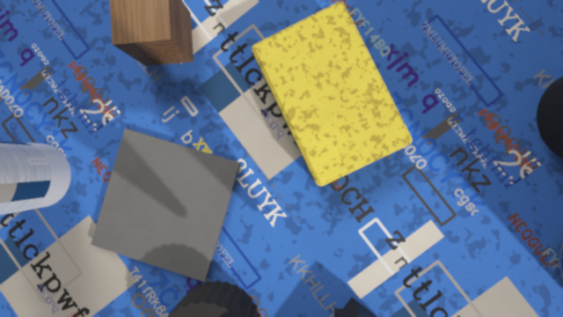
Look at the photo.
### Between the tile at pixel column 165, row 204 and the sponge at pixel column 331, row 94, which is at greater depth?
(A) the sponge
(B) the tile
B

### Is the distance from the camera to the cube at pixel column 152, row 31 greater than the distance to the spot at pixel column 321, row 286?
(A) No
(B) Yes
A

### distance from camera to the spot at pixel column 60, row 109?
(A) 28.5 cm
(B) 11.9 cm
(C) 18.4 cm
C

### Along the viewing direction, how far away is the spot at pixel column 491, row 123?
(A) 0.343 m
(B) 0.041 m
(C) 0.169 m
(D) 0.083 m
C

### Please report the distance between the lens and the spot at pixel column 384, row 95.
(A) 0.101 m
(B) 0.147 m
B

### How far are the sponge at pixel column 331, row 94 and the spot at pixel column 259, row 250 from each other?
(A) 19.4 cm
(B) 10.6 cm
B

